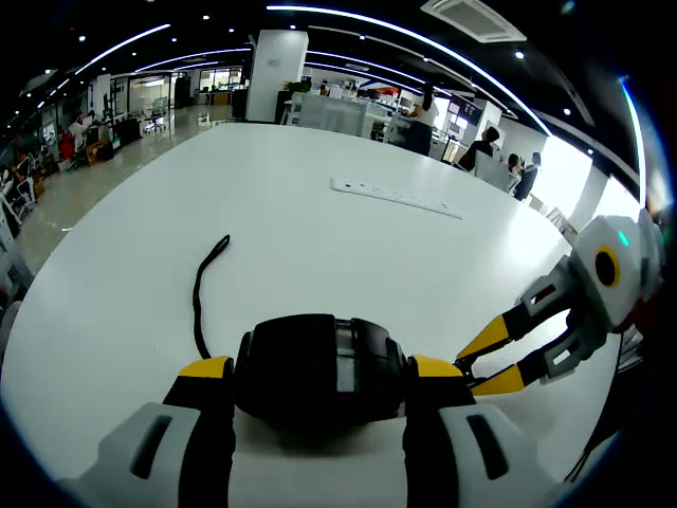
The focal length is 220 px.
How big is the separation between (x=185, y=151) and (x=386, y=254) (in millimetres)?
531

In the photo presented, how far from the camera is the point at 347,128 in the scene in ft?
4.491

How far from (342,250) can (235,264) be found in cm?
12.0

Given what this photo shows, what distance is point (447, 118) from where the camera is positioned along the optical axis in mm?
2733

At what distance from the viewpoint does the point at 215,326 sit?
0.514ft

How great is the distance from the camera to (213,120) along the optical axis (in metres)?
3.996

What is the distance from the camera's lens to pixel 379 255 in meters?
0.264

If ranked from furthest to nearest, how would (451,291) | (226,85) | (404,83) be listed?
1. (404,83)
2. (226,85)
3. (451,291)

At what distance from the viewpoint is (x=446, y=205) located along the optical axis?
1.510 feet

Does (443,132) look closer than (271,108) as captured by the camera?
Yes

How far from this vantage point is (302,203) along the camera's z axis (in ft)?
1.051

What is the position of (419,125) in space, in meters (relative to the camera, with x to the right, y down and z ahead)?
(1.198, -1.749, 2.405)

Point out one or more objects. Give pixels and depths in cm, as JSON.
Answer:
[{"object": "case", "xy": [316, 366], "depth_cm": 7.3}, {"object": "strap", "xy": [197, 297], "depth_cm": 16.5}]

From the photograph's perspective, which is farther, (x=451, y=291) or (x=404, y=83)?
(x=404, y=83)

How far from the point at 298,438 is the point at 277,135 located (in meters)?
0.741

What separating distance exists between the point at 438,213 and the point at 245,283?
0.387 m

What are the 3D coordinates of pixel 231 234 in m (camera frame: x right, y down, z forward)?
(-0.112, -0.027, 0.240)

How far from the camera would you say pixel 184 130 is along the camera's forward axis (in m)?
3.316
